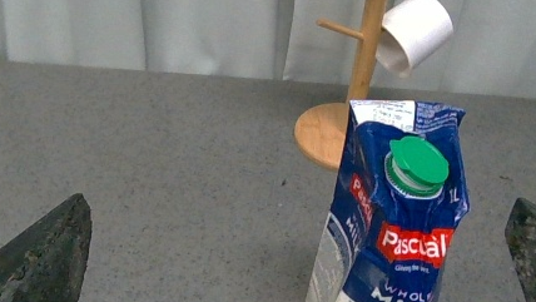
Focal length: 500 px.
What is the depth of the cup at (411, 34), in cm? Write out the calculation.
Real size ≈ 6.2 cm
Opposite edges: (390, 10), (429, 54)
Size in pixels = √((429 − 390)² + (54 − 10)²) = 59 px
Depth = focal length × real size ÷ size in pixels = 500 × 6.2 ÷ 59 = 52.5 cm
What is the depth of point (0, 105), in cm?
62.0
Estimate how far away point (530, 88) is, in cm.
70.9
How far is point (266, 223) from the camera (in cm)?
47.9
